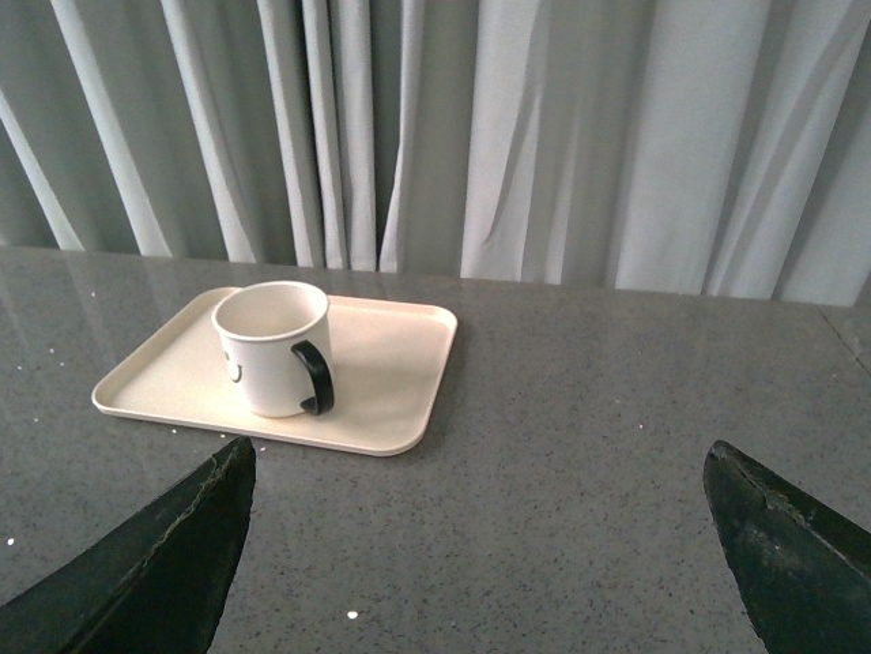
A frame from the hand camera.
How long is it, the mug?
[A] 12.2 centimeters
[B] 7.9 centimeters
[A]
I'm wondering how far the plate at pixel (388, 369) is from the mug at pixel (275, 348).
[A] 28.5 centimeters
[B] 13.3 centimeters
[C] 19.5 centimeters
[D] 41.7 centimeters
[B]
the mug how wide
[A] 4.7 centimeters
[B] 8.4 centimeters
[B]
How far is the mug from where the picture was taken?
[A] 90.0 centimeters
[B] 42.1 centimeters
[B]
